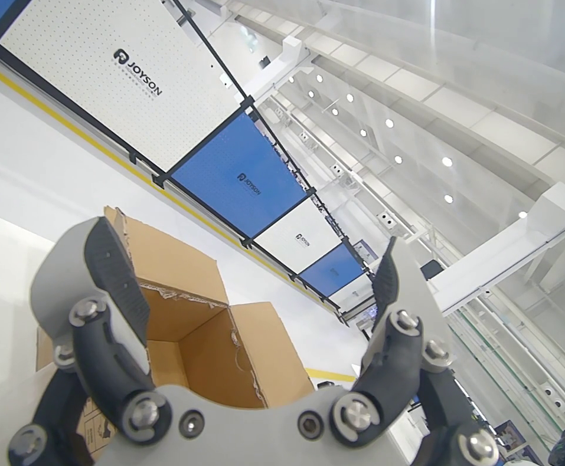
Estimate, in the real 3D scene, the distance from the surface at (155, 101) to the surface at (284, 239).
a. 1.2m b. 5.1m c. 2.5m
c

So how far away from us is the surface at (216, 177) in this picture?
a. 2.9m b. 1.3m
a

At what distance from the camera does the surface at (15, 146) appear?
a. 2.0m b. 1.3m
b

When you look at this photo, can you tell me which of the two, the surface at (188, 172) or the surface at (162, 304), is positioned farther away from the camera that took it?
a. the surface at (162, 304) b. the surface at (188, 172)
b

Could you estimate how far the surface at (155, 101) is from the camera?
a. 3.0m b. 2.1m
b

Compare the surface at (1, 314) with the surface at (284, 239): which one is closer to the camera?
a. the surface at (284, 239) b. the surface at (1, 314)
b

